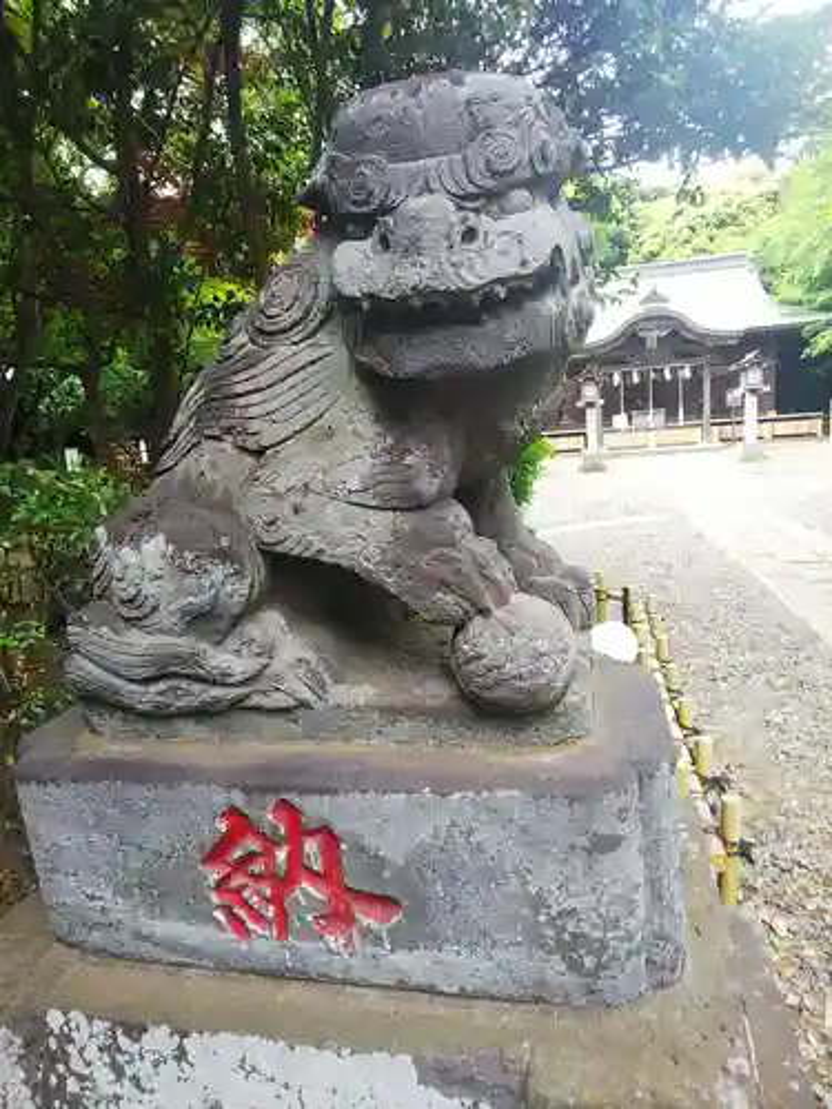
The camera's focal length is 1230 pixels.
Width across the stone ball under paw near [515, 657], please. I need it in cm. 15.7 cm
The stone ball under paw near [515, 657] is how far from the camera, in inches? 61.1 in
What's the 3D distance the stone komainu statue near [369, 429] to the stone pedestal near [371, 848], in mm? 554 mm
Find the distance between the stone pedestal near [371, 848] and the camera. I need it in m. 1.595 m
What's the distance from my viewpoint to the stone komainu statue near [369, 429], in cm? 165.3 cm
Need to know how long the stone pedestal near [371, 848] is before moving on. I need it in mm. 847 mm
